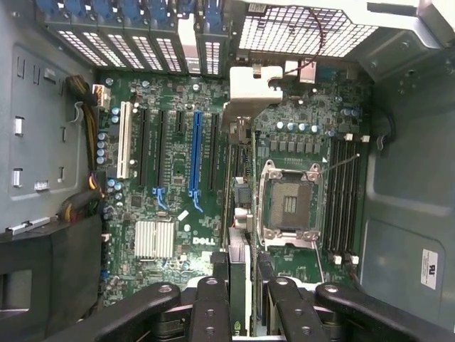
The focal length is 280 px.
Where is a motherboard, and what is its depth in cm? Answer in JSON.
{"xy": [178, 177], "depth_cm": 32.8}
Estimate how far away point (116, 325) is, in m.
0.078
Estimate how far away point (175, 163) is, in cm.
32.7
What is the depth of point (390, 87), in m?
0.296
